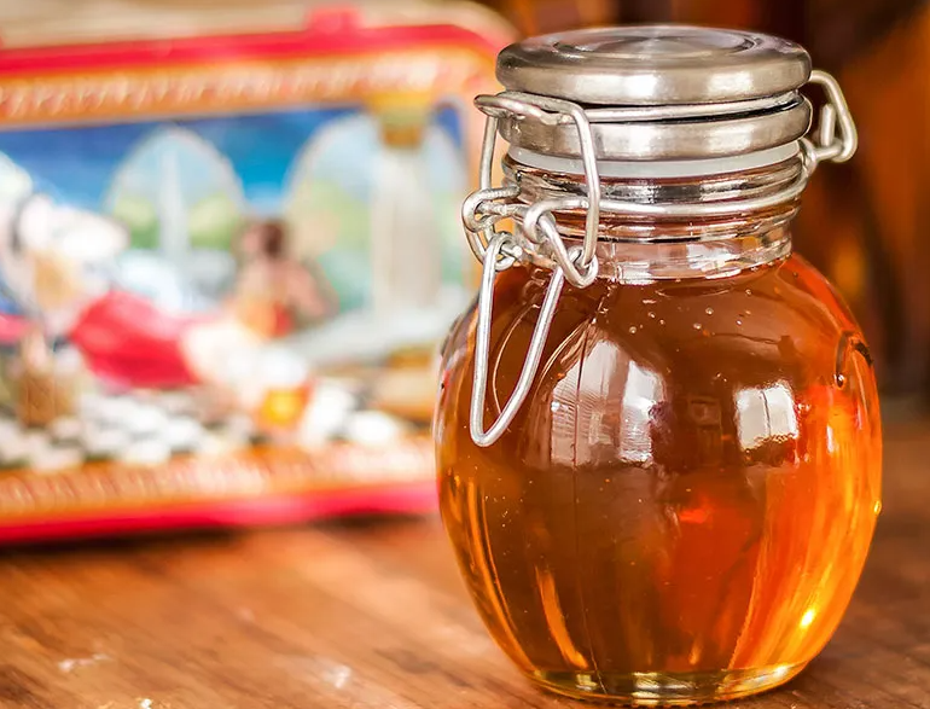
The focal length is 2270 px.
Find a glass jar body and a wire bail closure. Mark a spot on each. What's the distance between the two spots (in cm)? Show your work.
Glass jar body: pixel (663, 481), depth ~ 37.0 cm
Wire bail closure: pixel (585, 259), depth ~ 36.6 cm
Offset across the image ~ 3.8 cm
Depth offset = 37.0 - 36.6 = 0.4 cm
Total distance = sqrt(offset across the image**2 + depth offset**2) = sqrt(3.8**2 + 0.4**2) = 3.8 cm
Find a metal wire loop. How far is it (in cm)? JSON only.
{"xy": [486, 348], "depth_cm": 37.2}
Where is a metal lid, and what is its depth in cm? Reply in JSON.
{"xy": [656, 92], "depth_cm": 36.1}
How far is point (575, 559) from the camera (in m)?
0.375
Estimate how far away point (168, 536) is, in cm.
48.8
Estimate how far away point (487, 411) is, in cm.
38.2
